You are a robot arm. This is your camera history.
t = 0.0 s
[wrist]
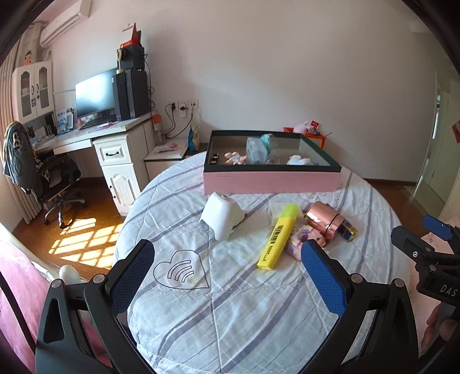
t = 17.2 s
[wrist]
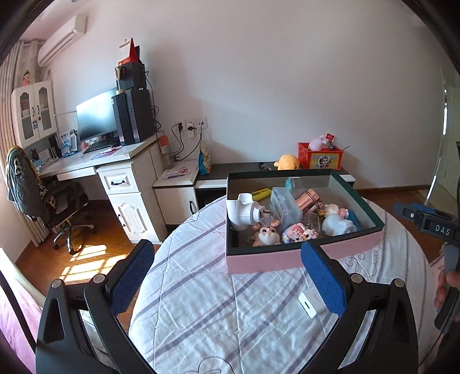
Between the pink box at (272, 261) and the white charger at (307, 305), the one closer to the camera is the white charger.
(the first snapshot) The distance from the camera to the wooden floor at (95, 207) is 136 centimetres.
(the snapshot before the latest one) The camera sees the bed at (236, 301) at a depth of 16 centimetres.
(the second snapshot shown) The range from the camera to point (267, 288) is 22 centimetres.
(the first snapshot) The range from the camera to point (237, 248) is 22 centimetres.
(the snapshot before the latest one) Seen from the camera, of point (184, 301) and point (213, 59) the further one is point (213, 59).
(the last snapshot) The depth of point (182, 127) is 130 centimetres.
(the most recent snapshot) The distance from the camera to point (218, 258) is 27 centimetres.
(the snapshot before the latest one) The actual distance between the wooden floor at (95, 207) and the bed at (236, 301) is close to 176 centimetres.
